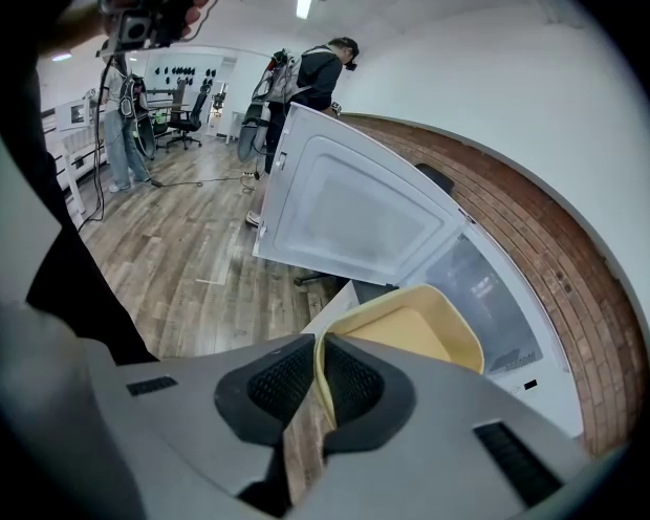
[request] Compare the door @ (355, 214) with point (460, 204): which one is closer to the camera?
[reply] the door @ (355, 214)
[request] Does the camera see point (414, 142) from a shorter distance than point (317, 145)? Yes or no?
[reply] no
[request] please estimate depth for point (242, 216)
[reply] 138.8 cm
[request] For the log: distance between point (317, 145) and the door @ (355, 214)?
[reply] 11.6 cm
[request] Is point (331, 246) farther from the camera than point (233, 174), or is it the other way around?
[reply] point (233, 174)
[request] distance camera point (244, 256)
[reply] 113.0 cm
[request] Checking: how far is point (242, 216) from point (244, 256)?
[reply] 50.4 cm
